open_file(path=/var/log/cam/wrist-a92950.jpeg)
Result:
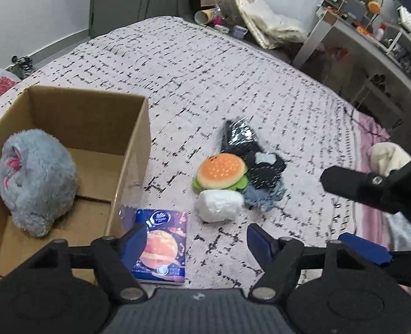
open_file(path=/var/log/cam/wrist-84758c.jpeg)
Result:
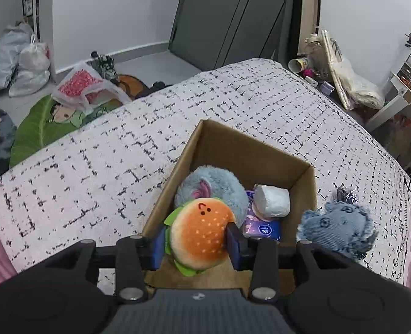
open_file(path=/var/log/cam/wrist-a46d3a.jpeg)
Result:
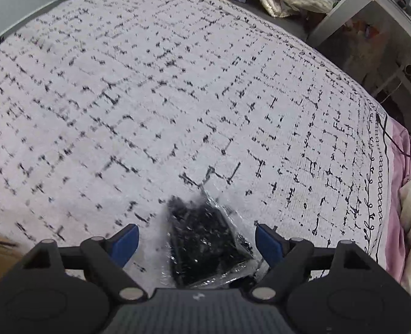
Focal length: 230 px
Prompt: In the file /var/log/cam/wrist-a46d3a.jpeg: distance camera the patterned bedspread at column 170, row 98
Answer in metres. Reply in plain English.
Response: The patterned bedspread at column 170, row 98 sits 0.233 meters from the camera.

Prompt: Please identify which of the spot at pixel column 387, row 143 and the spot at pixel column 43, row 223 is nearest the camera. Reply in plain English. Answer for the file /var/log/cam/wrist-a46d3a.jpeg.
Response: Measured from the camera, the closer of the spot at pixel column 387, row 143 and the spot at pixel column 43, row 223 is the spot at pixel column 43, row 223.

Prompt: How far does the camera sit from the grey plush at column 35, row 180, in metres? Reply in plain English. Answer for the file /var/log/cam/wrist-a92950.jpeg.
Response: From the lens, the grey plush at column 35, row 180 is about 0.161 meters away.

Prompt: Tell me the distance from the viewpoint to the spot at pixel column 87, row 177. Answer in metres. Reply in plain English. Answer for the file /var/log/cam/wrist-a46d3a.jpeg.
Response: The spot at pixel column 87, row 177 appears at a camera distance of 0.176 meters.

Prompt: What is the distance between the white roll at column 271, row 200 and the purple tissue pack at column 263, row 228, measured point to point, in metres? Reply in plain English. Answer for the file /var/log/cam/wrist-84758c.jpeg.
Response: Straight-line distance, the white roll at column 271, row 200 to the purple tissue pack at column 263, row 228: 0.035 meters.

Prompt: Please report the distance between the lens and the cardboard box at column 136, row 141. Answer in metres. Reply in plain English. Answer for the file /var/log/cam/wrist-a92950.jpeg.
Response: From the lens, the cardboard box at column 136, row 141 is about 0.181 meters away.

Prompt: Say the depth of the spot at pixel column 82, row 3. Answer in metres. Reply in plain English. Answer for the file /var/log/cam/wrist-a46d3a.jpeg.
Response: The spot at pixel column 82, row 3 lies at roughly 0.287 meters from the camera.

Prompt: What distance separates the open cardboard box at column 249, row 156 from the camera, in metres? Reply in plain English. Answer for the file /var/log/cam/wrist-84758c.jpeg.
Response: The z-distance from the camera to the open cardboard box at column 249, row 156 is 0.281 meters.

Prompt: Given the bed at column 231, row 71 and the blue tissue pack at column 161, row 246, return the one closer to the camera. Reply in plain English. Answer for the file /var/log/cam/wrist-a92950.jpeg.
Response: Of the blue tissue pack at column 161, row 246 and the bed at column 231, row 71, the one nearer the lens is the blue tissue pack.

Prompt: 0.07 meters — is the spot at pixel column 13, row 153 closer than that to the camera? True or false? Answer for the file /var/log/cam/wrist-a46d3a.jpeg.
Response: false

